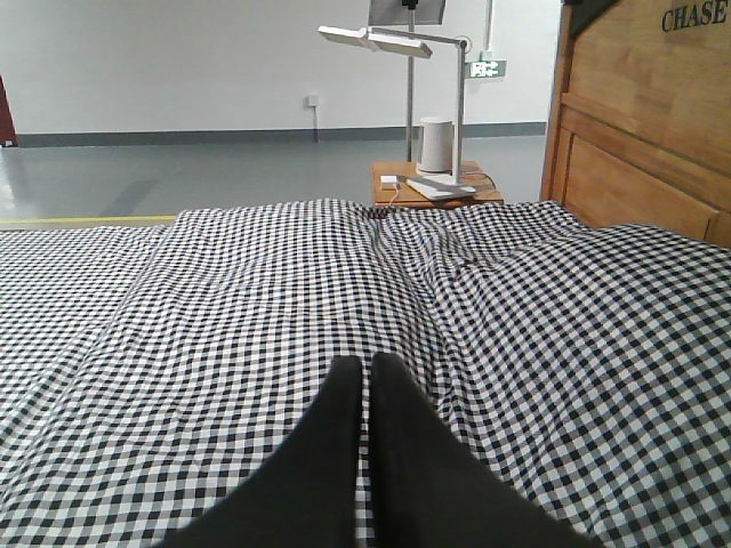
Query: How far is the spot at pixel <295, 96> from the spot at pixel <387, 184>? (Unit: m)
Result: 3.076 m
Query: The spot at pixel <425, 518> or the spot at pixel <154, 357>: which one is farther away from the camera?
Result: the spot at pixel <154, 357>
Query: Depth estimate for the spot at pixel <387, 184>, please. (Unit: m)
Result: 1.810 m
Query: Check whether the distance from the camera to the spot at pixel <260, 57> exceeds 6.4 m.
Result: no
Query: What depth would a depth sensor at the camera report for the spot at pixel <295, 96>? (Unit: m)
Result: 4.616 m
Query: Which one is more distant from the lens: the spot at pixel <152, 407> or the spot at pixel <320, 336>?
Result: the spot at pixel <320, 336>
